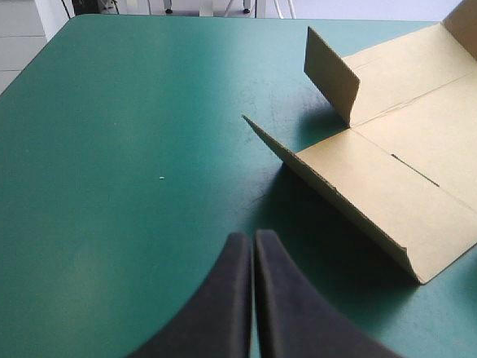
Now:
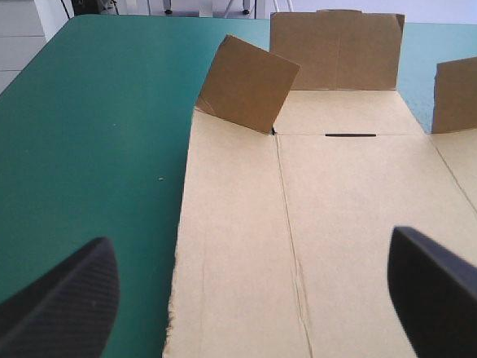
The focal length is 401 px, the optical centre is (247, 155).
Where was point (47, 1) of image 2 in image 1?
[48, 0]
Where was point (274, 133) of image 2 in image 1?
moved
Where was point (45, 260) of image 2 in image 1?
[46, 260]
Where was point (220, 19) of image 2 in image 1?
[225, 19]
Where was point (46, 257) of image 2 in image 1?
[47, 256]
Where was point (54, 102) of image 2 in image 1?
[55, 101]
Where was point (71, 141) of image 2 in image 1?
[71, 140]
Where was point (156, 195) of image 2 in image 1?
[157, 194]
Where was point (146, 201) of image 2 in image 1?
[148, 200]
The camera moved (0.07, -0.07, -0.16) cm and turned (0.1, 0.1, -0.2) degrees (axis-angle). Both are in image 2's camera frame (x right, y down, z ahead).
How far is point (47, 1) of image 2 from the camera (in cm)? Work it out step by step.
Match in image 1: (48, 0)
Lens distortion: small
With the camera's turn undone = (48, 0) rotated by (-0.1, -0.1, 0.2) degrees = (48, 0)
Disparity in x = 48 - 47 = 1 px, too small to triangulate
Depth ≈ 150.0 cm
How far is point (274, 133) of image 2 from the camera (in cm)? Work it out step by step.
Match in image 1: it moved, so can't triangulate
Depth ≈ 46.0 cm
